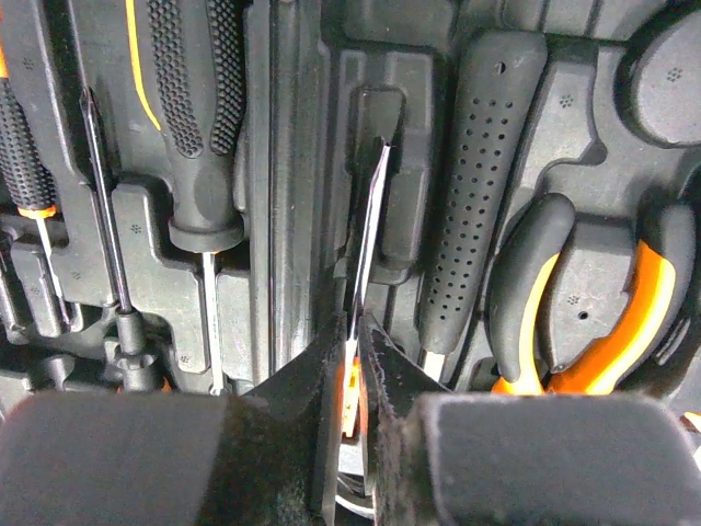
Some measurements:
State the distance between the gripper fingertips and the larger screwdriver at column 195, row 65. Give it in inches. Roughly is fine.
approx 4 inches
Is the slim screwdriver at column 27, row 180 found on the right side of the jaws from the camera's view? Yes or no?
no
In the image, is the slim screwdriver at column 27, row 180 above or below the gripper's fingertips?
The slim screwdriver at column 27, row 180 appears above the gripper's fingertips in the image.
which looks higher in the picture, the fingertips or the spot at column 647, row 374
In the picture, the fingertips appear higher than the spot at column 647, row 374.
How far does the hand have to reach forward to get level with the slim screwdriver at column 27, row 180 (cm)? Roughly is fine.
Around 3 centimetres to go.
